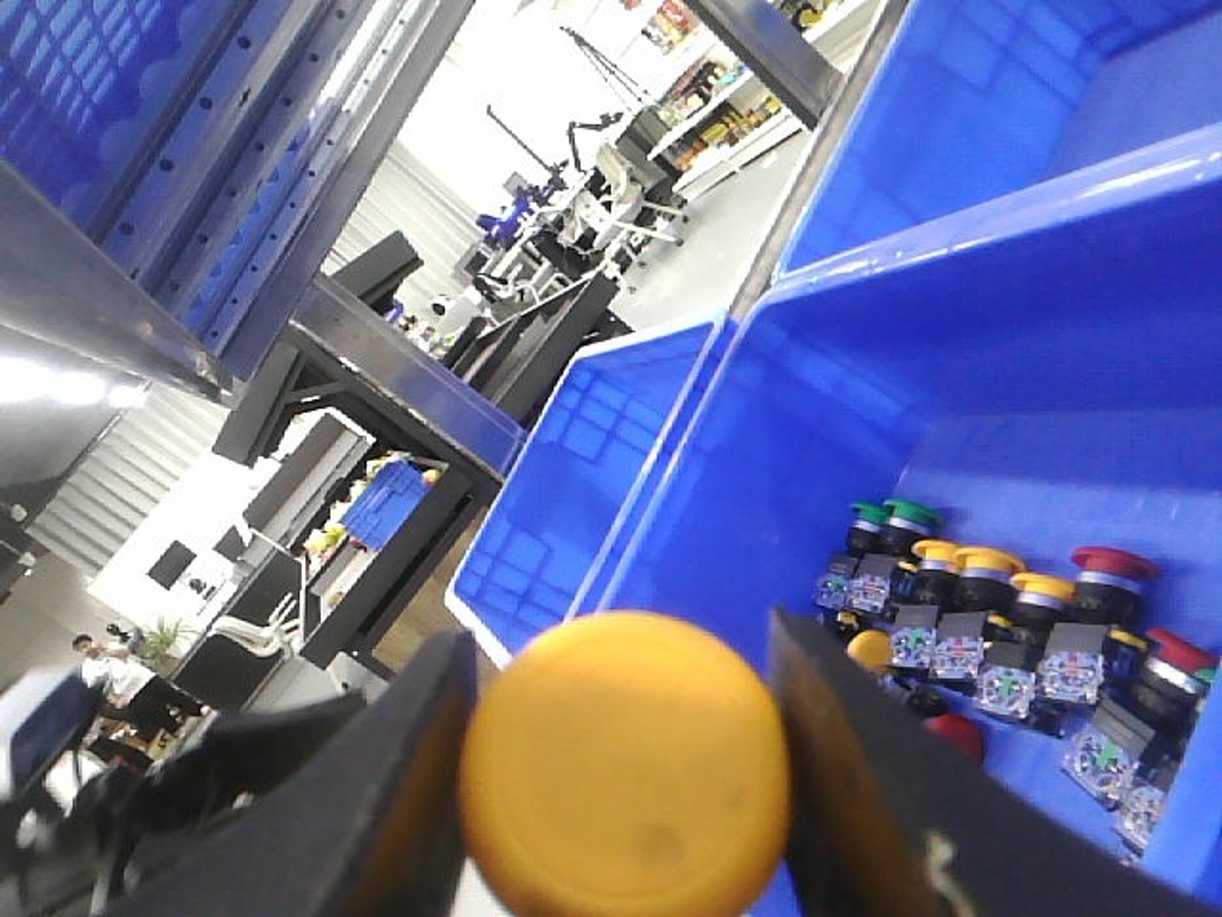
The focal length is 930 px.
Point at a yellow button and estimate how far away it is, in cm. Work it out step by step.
Location: (625, 768)
Endpoints: (461, 764), (787, 764)
Size in pixels = 787 - 461 = 326 px
Real size ≈ 3.5 cm
Distance = focal length × real size / size in pixels = 930 × 3.5 / 326 = 10.0 cm
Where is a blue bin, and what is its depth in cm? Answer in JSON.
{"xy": [562, 520], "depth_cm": 101.9}
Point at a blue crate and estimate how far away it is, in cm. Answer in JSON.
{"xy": [995, 96], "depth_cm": 67.8}
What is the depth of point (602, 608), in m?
0.605
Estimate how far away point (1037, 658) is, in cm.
45.4
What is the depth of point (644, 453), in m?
1.033
